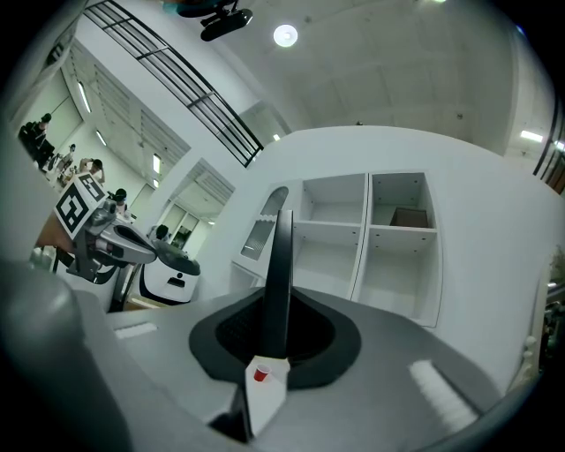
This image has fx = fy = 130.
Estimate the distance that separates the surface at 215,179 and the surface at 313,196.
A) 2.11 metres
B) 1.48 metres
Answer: A
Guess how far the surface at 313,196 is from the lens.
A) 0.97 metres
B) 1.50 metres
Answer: A
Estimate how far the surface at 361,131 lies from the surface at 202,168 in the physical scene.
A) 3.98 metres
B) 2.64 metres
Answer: B
